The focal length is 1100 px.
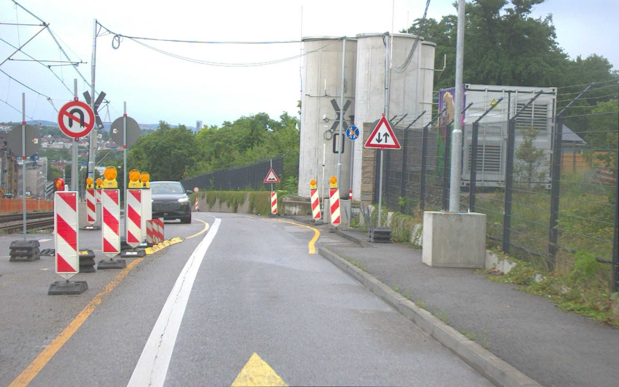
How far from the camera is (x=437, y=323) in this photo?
10.8 metres

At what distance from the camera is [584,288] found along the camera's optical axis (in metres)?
13.1

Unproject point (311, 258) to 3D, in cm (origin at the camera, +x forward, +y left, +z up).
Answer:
(2150, -8, -134)

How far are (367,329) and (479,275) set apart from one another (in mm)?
6024

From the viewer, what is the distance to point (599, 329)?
35.5ft

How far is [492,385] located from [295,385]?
1.44 meters

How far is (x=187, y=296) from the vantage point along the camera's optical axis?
14.2 meters

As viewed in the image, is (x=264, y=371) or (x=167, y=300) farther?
(x=167, y=300)

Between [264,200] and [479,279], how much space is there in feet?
202

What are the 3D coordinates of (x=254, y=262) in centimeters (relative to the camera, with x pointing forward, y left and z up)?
(2026, 98, -133)

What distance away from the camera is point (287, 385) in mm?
8092

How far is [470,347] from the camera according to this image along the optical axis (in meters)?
9.26

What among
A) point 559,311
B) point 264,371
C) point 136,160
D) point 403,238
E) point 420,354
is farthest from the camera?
point 403,238

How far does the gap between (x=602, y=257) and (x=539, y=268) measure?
229 cm

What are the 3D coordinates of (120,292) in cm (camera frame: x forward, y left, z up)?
(1443, 244, -134)

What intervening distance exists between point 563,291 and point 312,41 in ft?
146

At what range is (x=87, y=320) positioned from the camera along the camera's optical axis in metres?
11.6

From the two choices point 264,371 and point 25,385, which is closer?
point 25,385

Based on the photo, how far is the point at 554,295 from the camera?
13506 mm

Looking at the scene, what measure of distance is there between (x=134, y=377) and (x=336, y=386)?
1550 millimetres

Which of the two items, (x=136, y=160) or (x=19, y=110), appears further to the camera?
(x=136, y=160)

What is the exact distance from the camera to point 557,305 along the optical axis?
12.8 meters

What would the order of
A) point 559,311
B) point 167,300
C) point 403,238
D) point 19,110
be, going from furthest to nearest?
point 403,238
point 19,110
point 167,300
point 559,311
